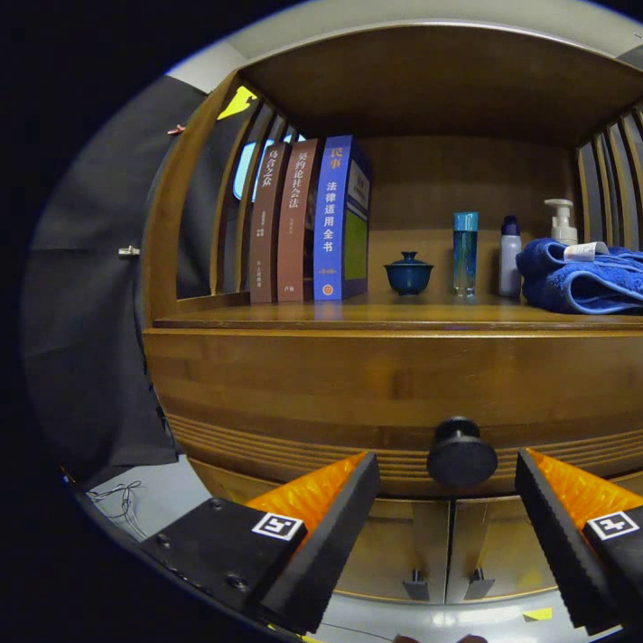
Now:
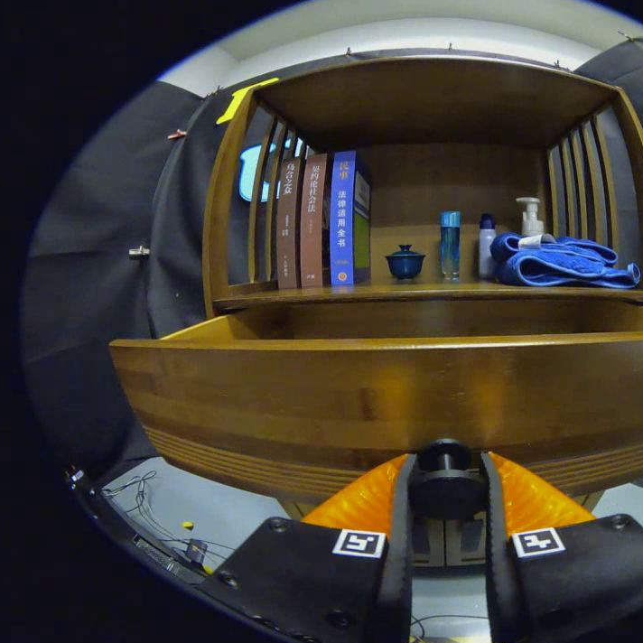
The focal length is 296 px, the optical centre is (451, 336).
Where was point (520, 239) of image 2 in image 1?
[566, 248]
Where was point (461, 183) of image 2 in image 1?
[478, 182]
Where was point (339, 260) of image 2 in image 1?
[324, 269]
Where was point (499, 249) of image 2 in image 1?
[535, 260]
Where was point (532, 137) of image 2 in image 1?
[559, 132]
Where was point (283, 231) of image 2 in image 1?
[257, 231]
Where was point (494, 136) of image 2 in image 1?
[517, 130]
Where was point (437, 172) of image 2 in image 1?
[450, 168]
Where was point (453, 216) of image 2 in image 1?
[469, 218]
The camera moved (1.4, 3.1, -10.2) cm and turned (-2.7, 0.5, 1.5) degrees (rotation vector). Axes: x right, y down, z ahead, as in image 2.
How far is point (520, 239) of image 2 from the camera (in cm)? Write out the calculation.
Match in image 1: (566, 248)
Lens distortion: too large to triangulate
Estimated depth ≈ 34.7 cm
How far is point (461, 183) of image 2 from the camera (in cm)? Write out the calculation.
Match in image 1: (478, 182)
Lens distortion: too large to triangulate
Estimated depth ≈ 55.4 cm
